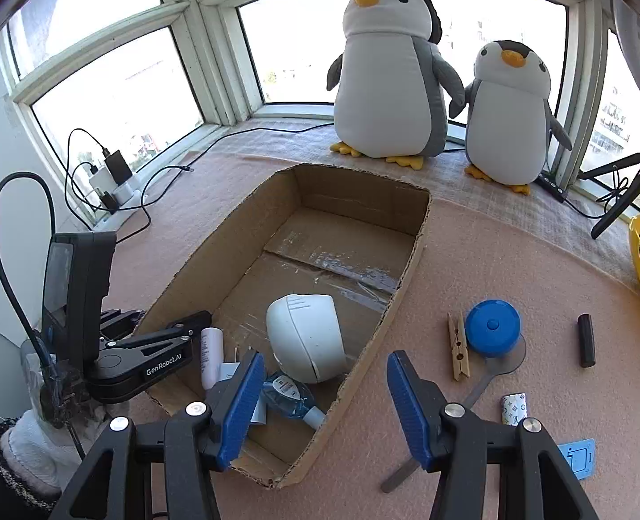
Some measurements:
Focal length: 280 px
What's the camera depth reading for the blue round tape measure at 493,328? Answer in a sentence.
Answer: That's 184 mm.
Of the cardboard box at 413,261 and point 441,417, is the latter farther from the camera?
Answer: no
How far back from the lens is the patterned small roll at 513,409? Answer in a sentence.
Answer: It's 147 mm away.
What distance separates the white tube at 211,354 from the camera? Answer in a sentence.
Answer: I'd estimate 203 mm.
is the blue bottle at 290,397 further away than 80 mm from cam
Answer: yes
